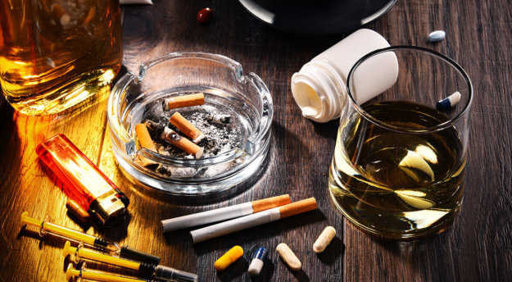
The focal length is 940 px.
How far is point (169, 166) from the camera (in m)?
0.573
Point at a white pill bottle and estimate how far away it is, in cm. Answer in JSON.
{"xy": [334, 75], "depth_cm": 60.0}
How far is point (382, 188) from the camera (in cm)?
52.7
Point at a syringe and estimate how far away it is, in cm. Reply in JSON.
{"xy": [90, 239], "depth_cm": 55.1}
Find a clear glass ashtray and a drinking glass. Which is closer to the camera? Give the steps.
Clear glass ashtray: pixel (214, 118), depth ≈ 62.7 cm
Drinking glass: pixel (402, 146), depth ≈ 56.2 cm
Depths: 56.2 < 62.7
Closer: drinking glass
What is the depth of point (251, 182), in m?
0.592
